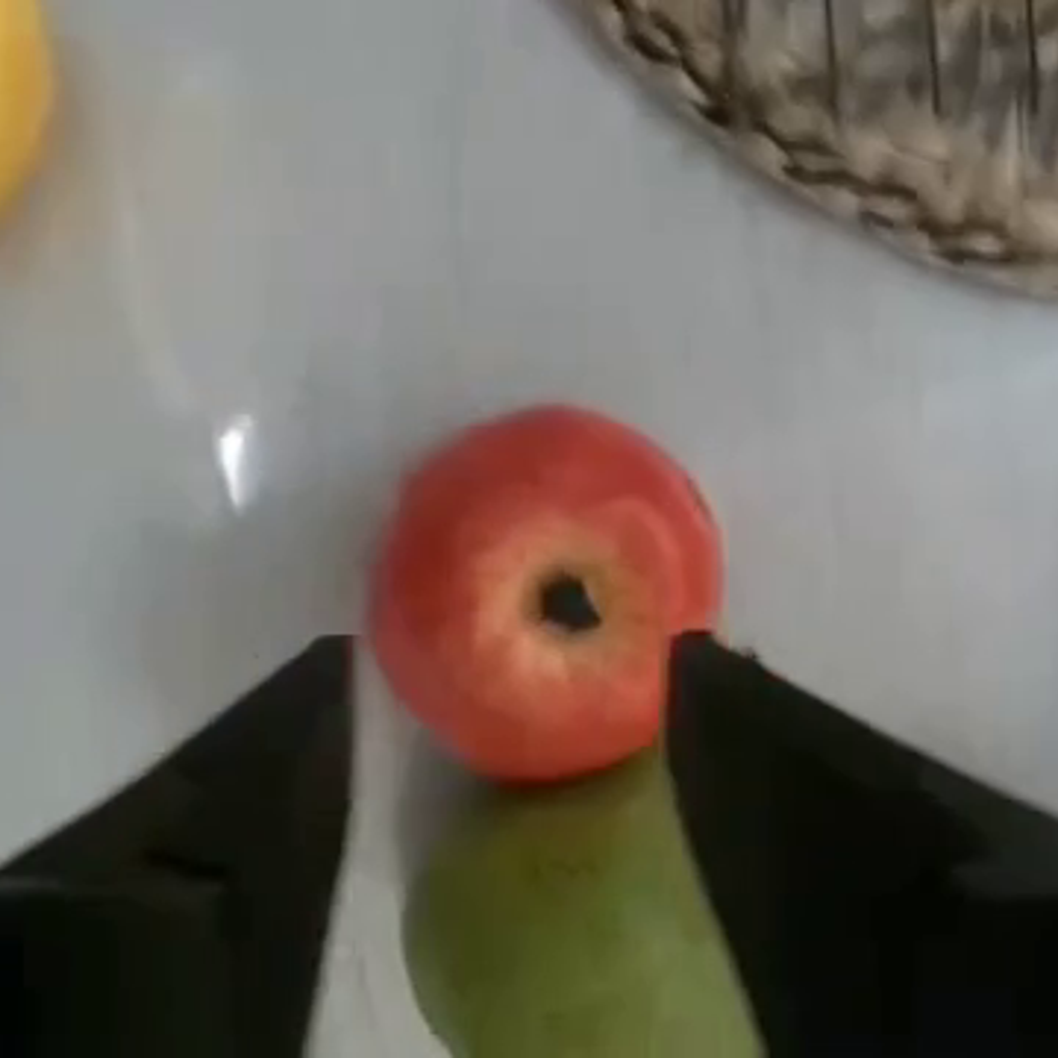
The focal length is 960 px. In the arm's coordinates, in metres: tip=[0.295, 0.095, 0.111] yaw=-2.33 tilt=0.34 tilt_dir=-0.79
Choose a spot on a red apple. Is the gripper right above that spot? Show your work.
Red apple: at (545, 589)
Spot straight below the gripper: (490, 611)
Offset right in the image ~ 0.011 m
Offset up in the image ~ 0.004 m
Image right, in the arm's axes = (cos(yaw), sin(yaw)) = (cos(-2.33), sin(-2.33)) = (-0.688, -0.725)
Image up, in the arm's axes = (-sin(yaw), cos(yaw)) = (0.725, -0.688)
Move = offset right * image right + offset up * image up = 0.011 * (-0.688, -0.725) + 0.004 * (0.725, -0.688) = (-0.005, -0.011) m
Target = tip + move = (0.295, 0.095) + (-0.005, -0.011) = (0.290, 0.084) m
Length of the move = sqrt((-0.005)**2 + (-0.011)**2) = 0.012 m
Lined up (within 0.02 m)? 0.012 < 0.02, so yes
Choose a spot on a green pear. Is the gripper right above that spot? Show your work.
Green pear: at (553, 927)
Spot straight below the gripper: (490, 611)
Offset right in the image ~ 0.011 m
Offset up in the image ~ -0.053 m
Image right, in the arm's axes = (cos(yaw), sin(yaw)) = (cos(-2.33), sin(-2.33)) = (-0.688, -0.725)
Image up, in the arm's axes = (-sin(yaw), cos(yaw)) = (0.725, -0.688)
Move = offset right * image right + offset up * image up = 0.011 * (-0.688, -0.725) + (-0.053) * (0.725, -0.688) = (-0.046, 0.028) m
Target = tip + move = (0.295, 0.095) + (-0.046, 0.028) = (0.249, 0.123) m
Length of the move = sqrt((-0.046)**2 + 0.028**2) = 0.054 m
Lined up (within 0.02 m)? 0.054 >= 0.02, so no
